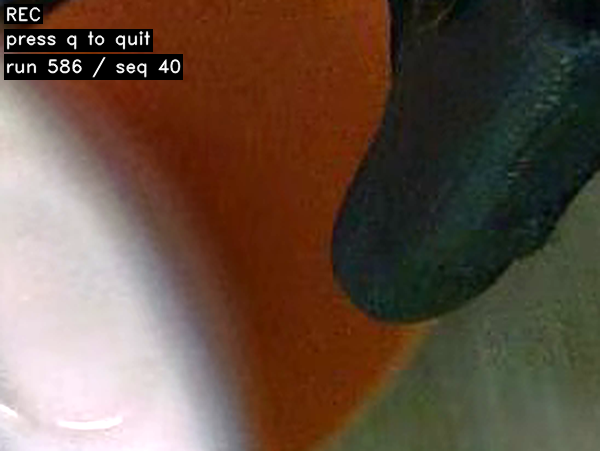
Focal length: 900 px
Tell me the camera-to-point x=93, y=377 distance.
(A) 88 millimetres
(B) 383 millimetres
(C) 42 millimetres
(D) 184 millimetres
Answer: D
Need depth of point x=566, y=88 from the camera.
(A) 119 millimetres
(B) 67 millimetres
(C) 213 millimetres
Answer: B
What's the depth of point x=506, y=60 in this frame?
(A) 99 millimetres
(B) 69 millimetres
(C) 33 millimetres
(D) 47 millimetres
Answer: B
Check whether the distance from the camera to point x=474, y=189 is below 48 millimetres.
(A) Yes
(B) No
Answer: B
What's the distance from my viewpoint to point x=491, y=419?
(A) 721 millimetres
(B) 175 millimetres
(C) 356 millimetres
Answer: B
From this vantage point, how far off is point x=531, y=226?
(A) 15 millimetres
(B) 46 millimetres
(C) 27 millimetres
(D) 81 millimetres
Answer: D
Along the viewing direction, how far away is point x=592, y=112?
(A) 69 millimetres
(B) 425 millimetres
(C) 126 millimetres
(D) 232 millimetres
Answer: A
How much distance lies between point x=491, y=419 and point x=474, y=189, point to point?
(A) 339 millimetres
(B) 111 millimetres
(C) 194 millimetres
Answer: B
